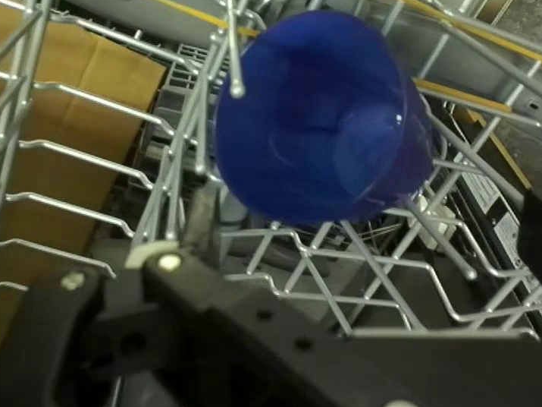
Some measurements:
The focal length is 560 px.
[request] What distance is the cup from the camera at? Answer in centimetres. Leave out the unit.
[reply] 22.0
[request] Before I pick it up, is the cup wider than 20cm?
[reply] No.
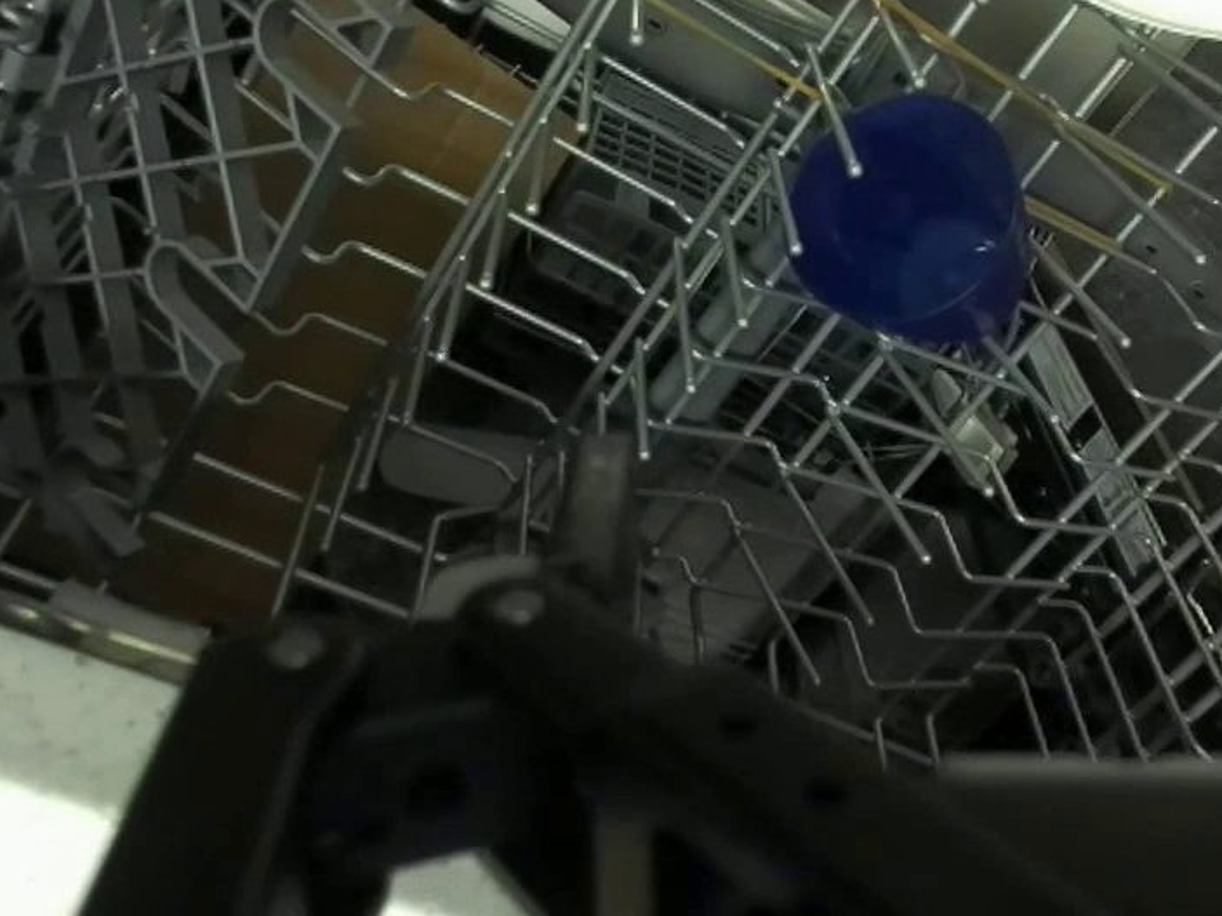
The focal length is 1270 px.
[request] What distance is the blue cup from the camera at? Answer in centimetres. Leave out the unit.
[reply] 41.1
[request] Before I pick it up, is the blue cup wider than 10cm?
[reply] No.
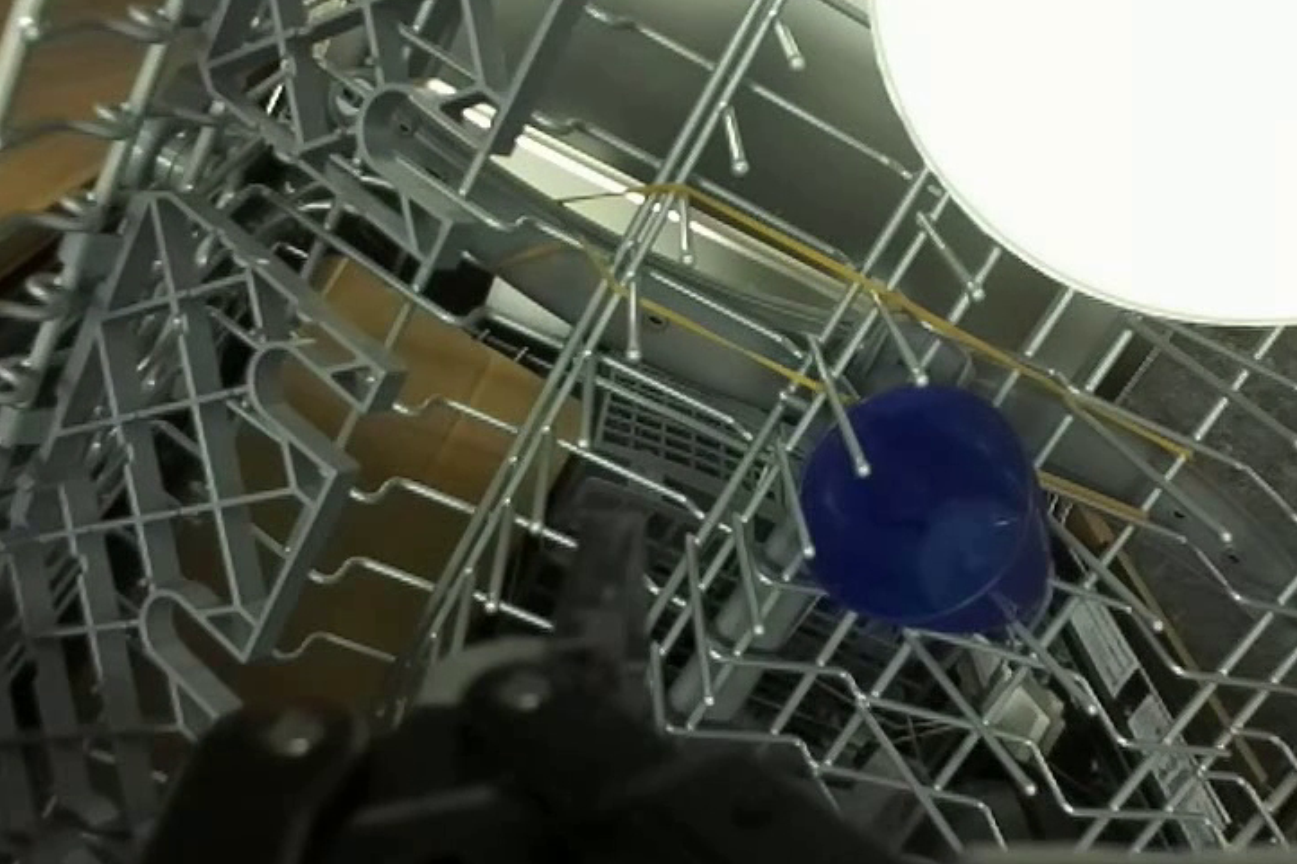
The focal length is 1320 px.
[request] What distance is the blue cup from the camera at? Answer in centimetres. Leave out the unit.
[reply] 41.1
